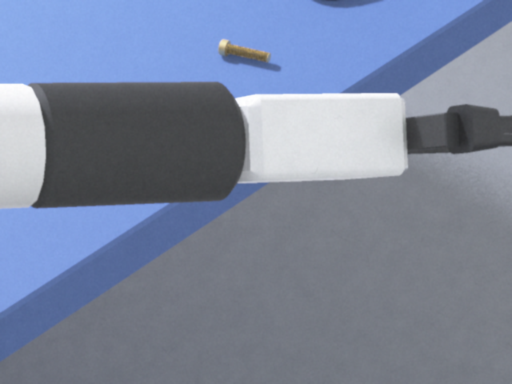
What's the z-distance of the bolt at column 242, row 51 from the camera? Around 0.937 m
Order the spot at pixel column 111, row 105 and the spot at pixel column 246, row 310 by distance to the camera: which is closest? The spot at pixel column 111, row 105
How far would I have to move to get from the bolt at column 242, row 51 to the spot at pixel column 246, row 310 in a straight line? Around 1.084 m
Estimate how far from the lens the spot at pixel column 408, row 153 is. Around 0.657 m
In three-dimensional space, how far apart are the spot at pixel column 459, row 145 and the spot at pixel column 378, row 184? Around 1.581 m
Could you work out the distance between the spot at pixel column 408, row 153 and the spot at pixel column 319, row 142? Around 0.080 m
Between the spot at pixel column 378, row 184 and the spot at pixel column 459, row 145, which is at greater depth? The spot at pixel column 378, row 184
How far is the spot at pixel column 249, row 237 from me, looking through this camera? Around 2.096 m
